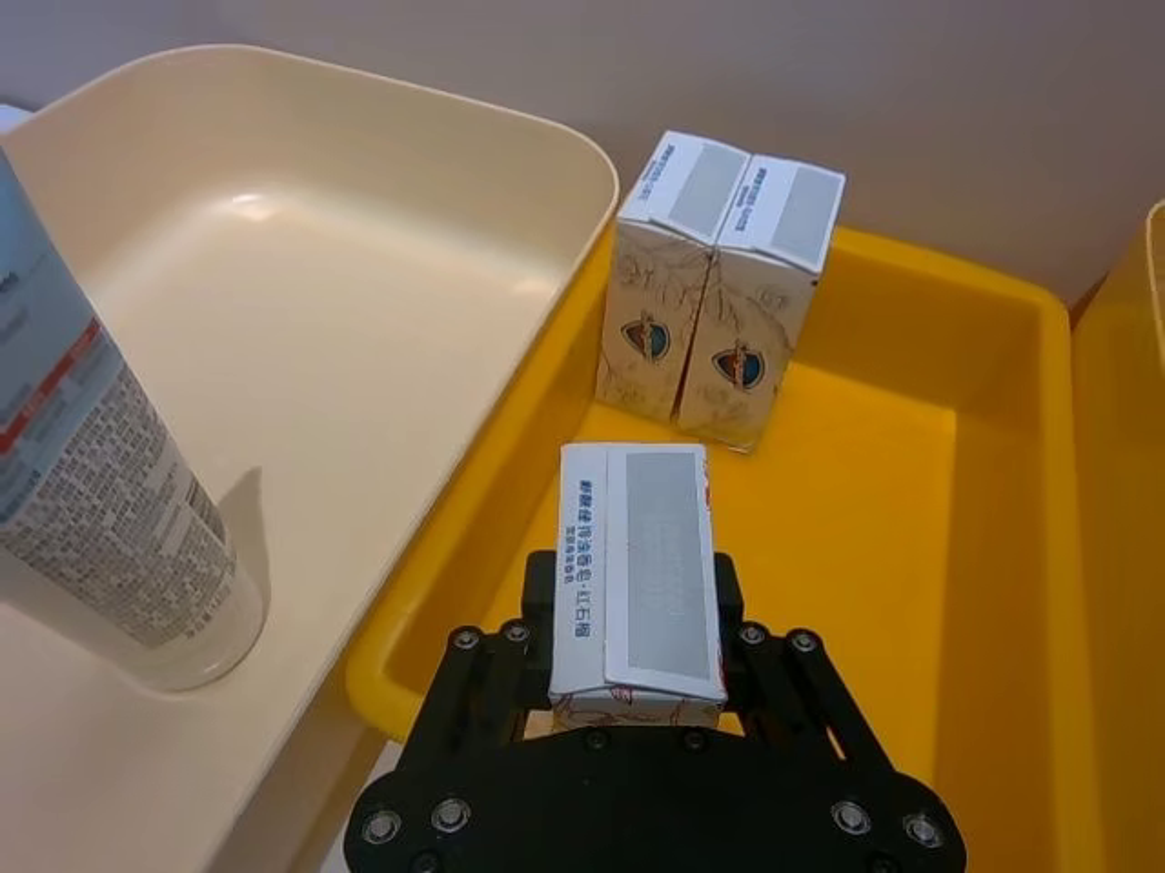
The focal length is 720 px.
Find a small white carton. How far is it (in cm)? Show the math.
Location: (638, 622)
Opposite edges: (556, 585), (714, 585)
Size in pixels = 714 − 556 = 158 px
Real size ≈ 3.3 cm
Distance = focal length × real size / size in pixels = 720 × 3.3 / 158 = 15.0 cm
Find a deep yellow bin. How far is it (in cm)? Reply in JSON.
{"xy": [896, 519], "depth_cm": 29.2}
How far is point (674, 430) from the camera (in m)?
0.311
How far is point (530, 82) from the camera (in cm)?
31.1
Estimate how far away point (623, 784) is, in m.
0.113
